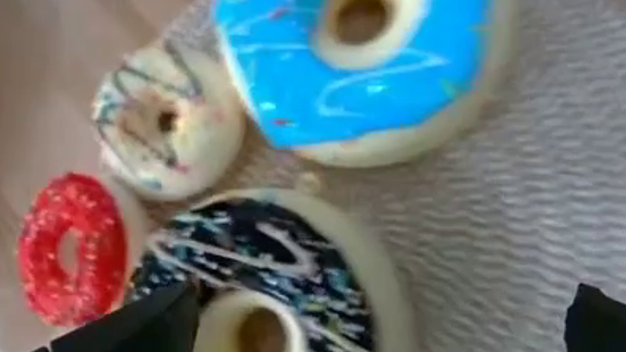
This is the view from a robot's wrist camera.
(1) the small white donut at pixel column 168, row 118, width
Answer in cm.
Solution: 4.3 centimeters.
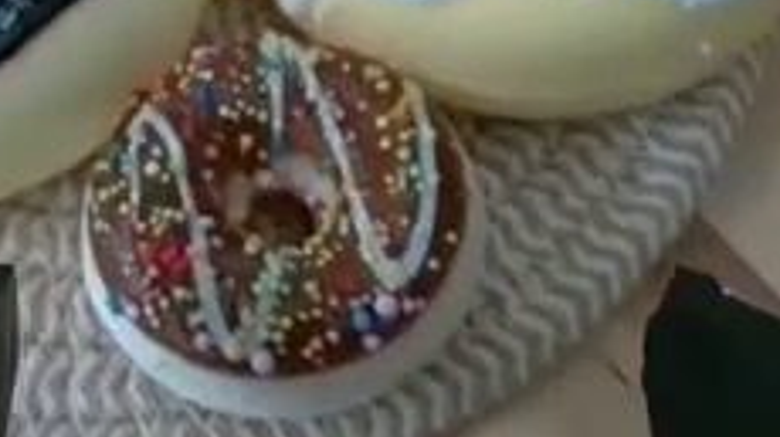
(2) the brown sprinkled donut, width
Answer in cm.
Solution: 4.4 centimeters.
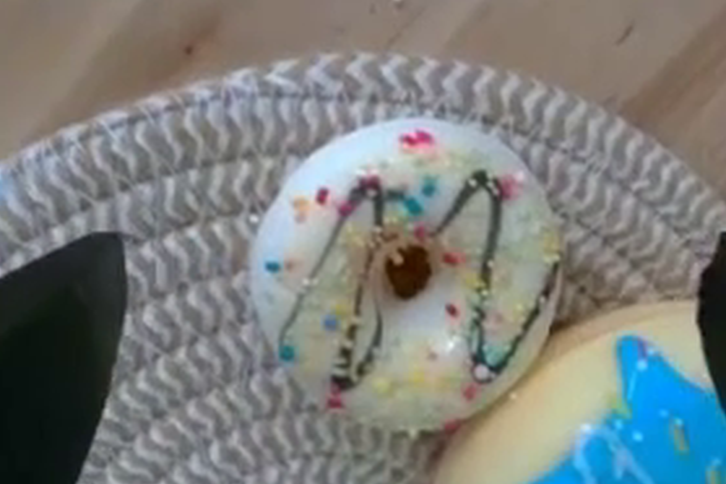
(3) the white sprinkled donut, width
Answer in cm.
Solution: 4.6 centimeters.
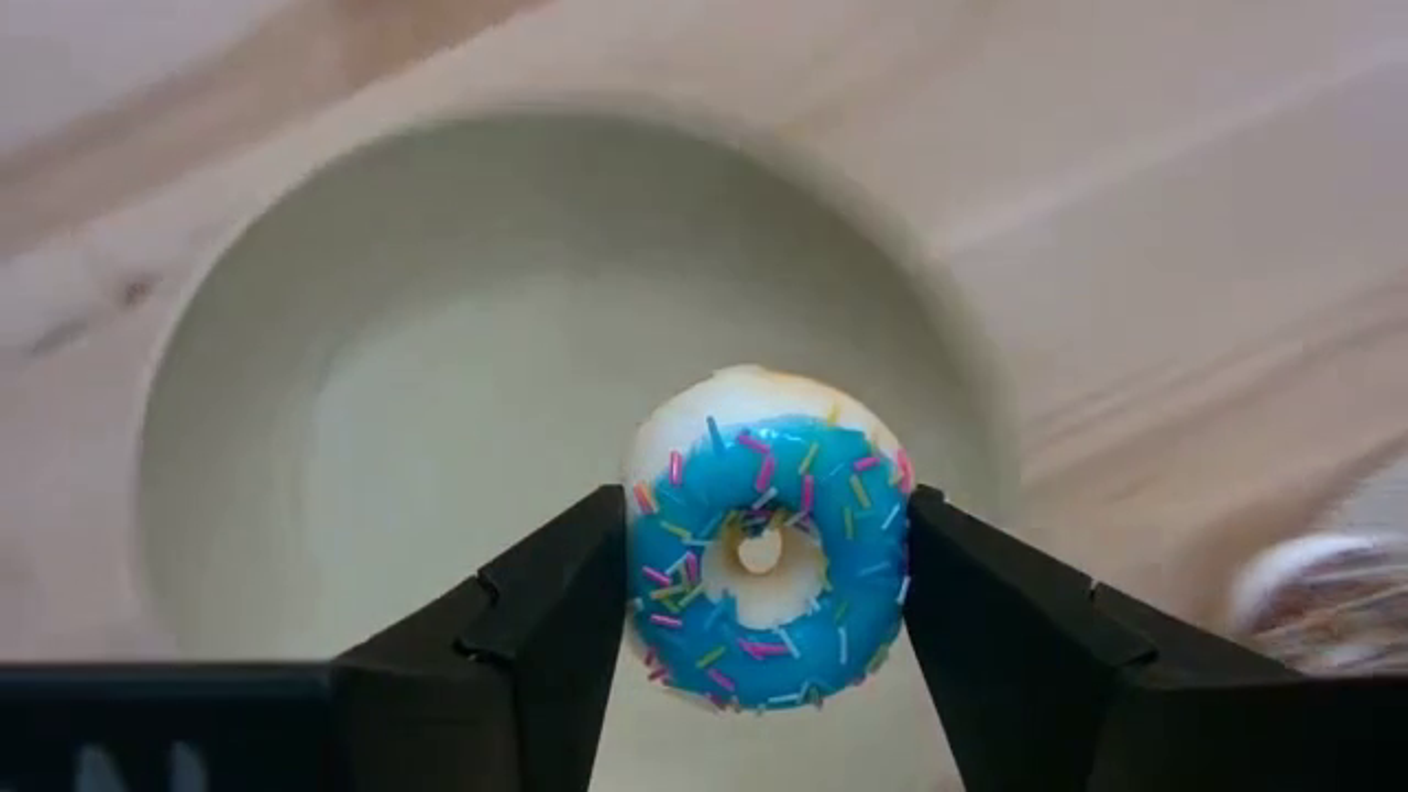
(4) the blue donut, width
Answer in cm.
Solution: 3.6 centimeters.
